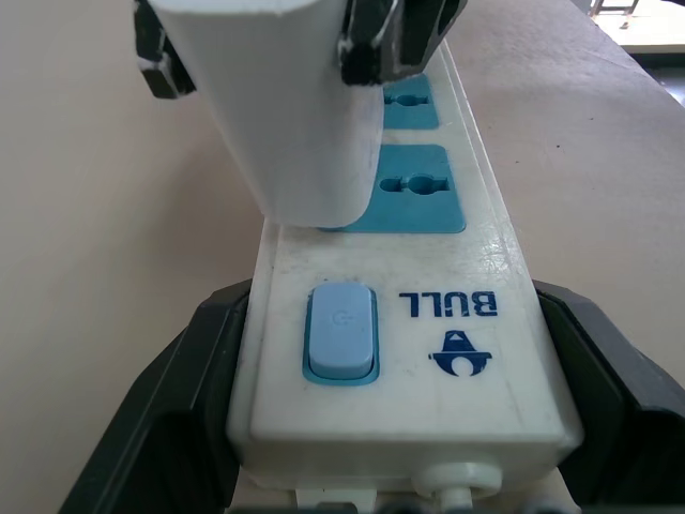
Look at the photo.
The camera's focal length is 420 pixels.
**To grasp the blue switch, what opening width is needed (centimeters)?**
1.3

**What size is the blue switch along its longest edge (centimeters)?**
1.9

